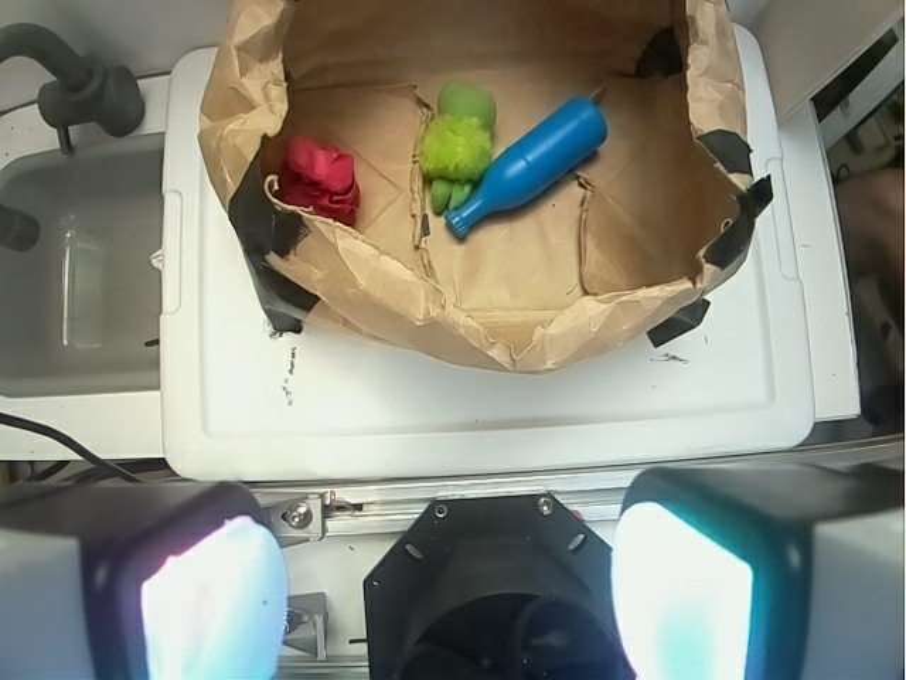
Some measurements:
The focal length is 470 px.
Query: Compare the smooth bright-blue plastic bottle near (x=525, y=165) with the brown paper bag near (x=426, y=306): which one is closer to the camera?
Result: the brown paper bag
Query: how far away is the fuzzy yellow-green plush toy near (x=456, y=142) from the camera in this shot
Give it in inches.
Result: 10.5 in
